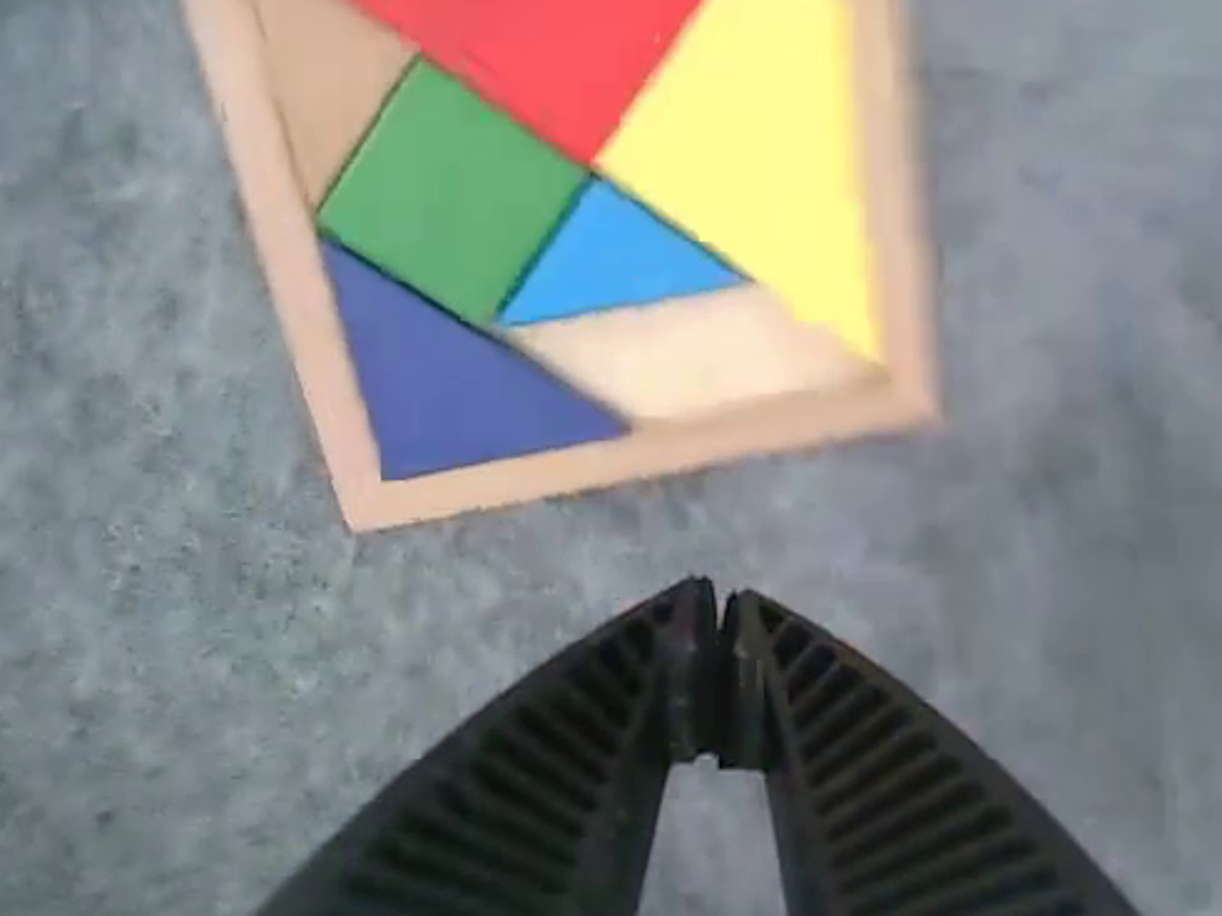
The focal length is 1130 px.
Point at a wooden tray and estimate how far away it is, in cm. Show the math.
Location: (897, 145)
Edge pixels: (242, 192), (917, 139)
Size in pixels = sqrt((917 - 242)**2 + (192 - 139)**2) = 677 px
Actual size ~ 13.2 cm
Depth = focal length * actual size / size in pixels = 1130 * 13.2 / 677 = 22.0 cm
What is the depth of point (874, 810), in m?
0.094
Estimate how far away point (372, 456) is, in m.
0.232
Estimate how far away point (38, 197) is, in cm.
20.7
